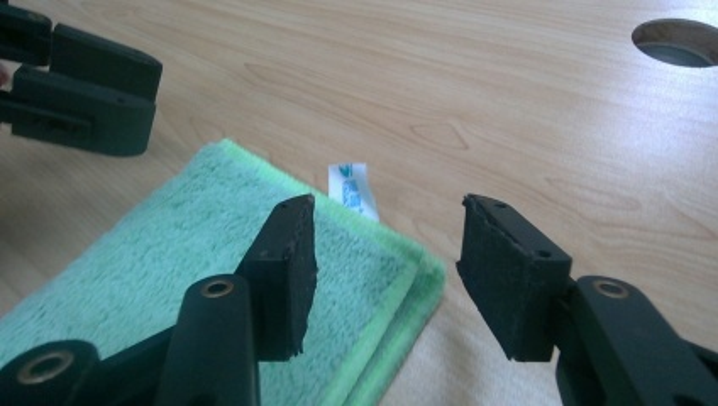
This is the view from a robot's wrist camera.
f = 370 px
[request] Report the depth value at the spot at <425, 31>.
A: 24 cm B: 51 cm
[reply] A
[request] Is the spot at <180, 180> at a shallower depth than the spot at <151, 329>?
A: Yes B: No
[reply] B
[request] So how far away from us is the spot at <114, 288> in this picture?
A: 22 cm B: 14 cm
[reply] B
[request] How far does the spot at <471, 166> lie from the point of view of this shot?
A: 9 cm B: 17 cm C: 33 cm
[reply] B
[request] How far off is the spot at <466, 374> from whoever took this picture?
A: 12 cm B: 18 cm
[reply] A
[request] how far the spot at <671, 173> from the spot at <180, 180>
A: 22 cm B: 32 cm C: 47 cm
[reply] A
